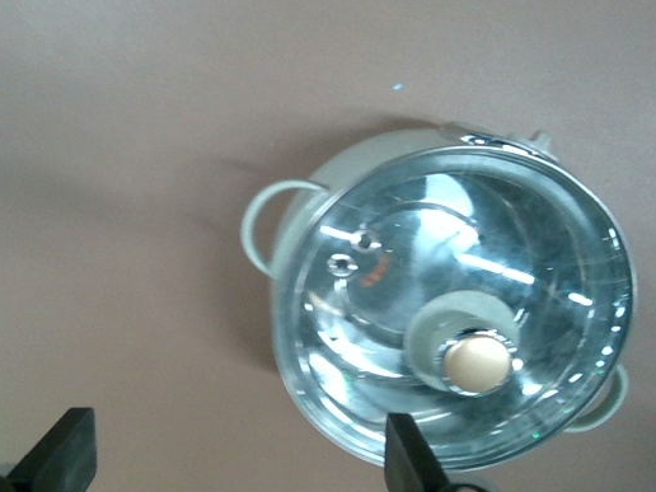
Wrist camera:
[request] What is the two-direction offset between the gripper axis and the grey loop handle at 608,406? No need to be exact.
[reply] Right: 26 cm; down: 7 cm
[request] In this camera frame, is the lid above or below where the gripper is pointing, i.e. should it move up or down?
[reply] Up
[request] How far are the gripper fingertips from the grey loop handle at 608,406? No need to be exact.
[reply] About 34 cm
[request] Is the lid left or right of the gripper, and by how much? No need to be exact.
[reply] Right: 12 cm
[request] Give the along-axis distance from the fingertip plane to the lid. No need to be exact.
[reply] About 14 cm
